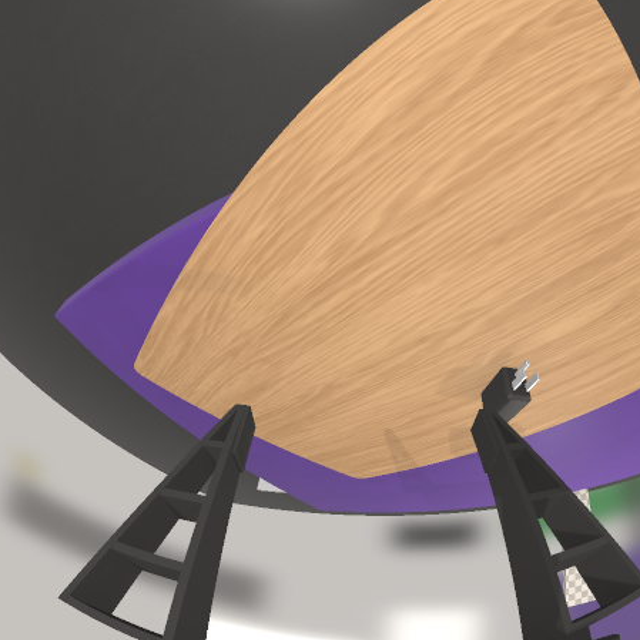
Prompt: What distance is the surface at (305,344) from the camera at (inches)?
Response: Close to 9.1 inches.

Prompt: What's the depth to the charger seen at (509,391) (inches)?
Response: Its depth is about 7.7 inches.

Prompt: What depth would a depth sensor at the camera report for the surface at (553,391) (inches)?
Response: About 8.9 inches from the camera.

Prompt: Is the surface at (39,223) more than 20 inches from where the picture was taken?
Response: Yes

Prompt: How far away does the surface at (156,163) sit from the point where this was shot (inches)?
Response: That's 32.3 inches.

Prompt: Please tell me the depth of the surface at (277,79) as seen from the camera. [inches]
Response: Around 24.5 inches.

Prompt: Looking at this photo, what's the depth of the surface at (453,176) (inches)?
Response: Somewhere near 5.0 inches.

